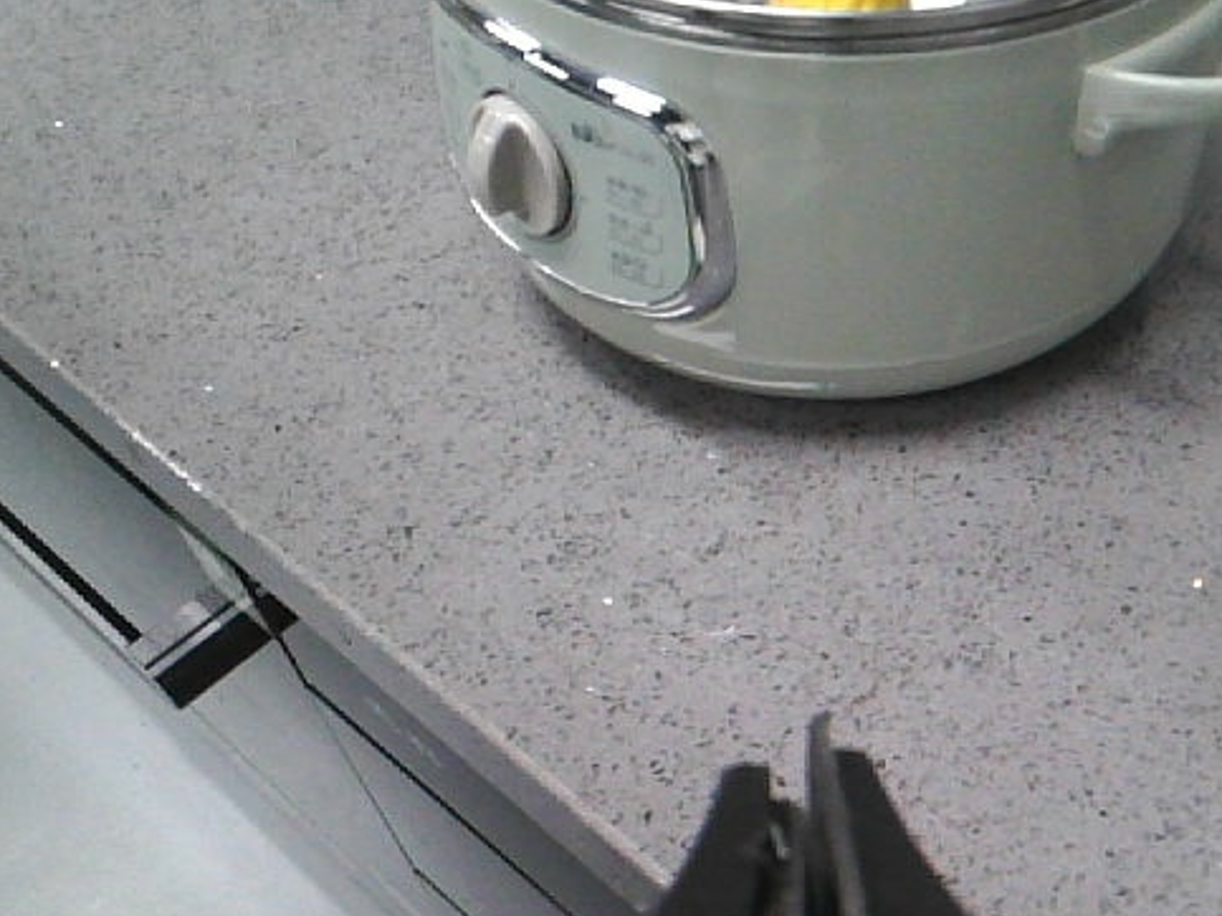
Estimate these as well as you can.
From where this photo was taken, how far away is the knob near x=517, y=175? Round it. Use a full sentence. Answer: From the viewpoint of this photo, the knob near x=517, y=175 is 34 centimeters away.
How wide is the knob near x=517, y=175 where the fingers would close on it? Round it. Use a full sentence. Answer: To grasp the knob near x=517, y=175, the gripper must open about 4 centimeters.
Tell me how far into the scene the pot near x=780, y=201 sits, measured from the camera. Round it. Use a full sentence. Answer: The range from the camera to the pot near x=780, y=201 is 32 centimeters.
